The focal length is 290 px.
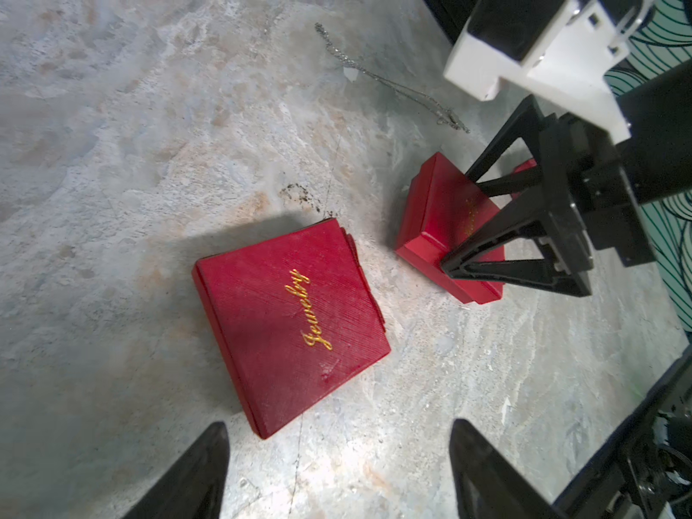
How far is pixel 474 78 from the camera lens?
14.8 cm

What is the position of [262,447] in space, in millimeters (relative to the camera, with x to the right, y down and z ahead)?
(-47, 99, 161)

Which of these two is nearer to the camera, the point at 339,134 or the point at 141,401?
the point at 141,401

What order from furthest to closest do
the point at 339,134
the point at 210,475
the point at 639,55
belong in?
the point at 639,55, the point at 339,134, the point at 210,475

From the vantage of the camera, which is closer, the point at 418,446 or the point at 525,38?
the point at 525,38

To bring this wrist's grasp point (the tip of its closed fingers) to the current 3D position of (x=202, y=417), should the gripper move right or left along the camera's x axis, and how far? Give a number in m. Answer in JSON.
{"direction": "left", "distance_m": 0.074}

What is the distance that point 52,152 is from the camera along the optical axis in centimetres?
15.0

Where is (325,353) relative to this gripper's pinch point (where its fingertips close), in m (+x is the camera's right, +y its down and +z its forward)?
(-0.009, -0.005, 0.061)

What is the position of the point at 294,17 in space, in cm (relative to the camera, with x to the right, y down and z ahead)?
(-4.6, -19.8, 25.8)

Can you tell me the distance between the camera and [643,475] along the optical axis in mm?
313

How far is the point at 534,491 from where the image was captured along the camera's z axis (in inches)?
2.57

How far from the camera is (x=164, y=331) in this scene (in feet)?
0.502

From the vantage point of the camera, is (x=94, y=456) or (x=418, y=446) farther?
(x=418, y=446)

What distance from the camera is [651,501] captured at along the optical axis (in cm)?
30.8

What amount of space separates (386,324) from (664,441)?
0.383m

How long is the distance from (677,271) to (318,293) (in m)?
0.733

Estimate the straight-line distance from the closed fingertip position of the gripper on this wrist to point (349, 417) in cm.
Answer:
10.4

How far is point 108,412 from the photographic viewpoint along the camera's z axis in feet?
0.440

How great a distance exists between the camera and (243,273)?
14.5 centimetres

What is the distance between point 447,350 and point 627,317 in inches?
13.78

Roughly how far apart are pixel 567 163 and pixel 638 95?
54 mm

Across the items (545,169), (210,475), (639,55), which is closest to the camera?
(210,475)

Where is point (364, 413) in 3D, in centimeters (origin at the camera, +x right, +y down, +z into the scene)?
(1.2, 9.7, 19.4)

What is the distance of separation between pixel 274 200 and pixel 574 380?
354mm

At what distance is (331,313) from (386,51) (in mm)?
277

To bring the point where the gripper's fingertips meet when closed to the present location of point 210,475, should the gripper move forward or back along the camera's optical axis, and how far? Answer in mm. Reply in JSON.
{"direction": "back", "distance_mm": 17}

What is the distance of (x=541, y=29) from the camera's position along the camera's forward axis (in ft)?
0.419
